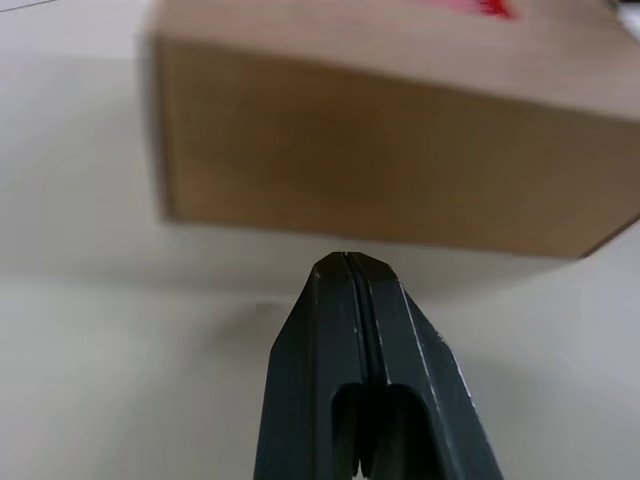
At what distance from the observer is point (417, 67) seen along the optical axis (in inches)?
3.35

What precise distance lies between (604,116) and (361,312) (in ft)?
0.254

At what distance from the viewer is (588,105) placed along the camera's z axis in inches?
3.60

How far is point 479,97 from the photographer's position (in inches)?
3.41

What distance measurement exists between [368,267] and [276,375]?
0.029m

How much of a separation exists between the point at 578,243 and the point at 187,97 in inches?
5.22

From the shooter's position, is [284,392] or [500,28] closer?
[284,392]

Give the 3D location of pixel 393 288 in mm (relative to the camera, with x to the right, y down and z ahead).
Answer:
(13, 9, 72)

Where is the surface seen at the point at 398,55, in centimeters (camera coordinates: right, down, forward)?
(1.7, -4.1, 8.7)

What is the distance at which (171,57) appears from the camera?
8.3cm

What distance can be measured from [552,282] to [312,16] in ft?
0.386

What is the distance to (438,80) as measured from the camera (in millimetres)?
84

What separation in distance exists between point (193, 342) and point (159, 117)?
56 mm

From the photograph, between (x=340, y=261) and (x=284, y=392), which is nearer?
(x=284, y=392)

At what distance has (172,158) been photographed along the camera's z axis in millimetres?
105

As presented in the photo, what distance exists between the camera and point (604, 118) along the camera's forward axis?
9.2 cm

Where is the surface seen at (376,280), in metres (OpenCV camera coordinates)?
(0.010, 0.007, 0.074)

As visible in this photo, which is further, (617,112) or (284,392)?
(617,112)

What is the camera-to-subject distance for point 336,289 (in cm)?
7.1

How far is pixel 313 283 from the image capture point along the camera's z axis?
0.074 meters

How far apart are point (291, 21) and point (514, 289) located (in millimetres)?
108
